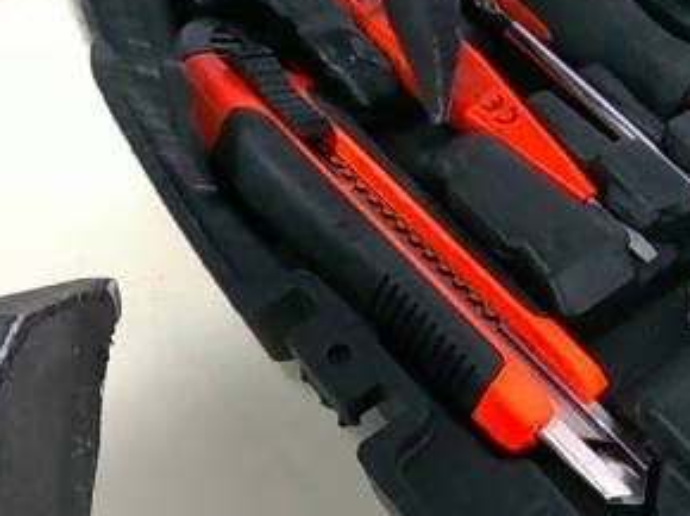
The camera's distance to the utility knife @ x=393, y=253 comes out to 19.0cm.
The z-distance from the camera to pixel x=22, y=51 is 26.6cm.
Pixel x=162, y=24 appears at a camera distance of 19.5cm.
